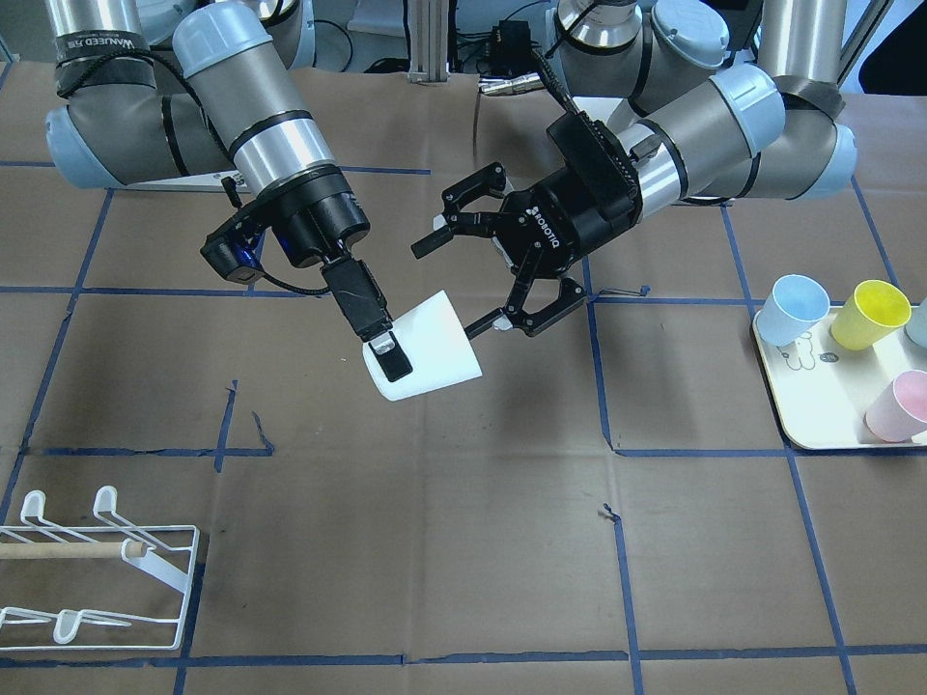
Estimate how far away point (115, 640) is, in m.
0.724
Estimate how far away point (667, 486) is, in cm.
84.8
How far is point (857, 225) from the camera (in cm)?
108.6
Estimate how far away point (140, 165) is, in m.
0.625
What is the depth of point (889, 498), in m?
0.857
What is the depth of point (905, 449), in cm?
88.2
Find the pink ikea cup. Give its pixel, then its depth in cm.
(915, 402), 87.7 cm
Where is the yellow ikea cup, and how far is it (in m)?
(874, 309), 0.944 m
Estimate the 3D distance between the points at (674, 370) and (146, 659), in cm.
73.2
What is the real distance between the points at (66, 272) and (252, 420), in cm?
37.4
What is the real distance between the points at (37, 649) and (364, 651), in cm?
34.5
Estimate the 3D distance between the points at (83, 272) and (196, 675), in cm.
58.3
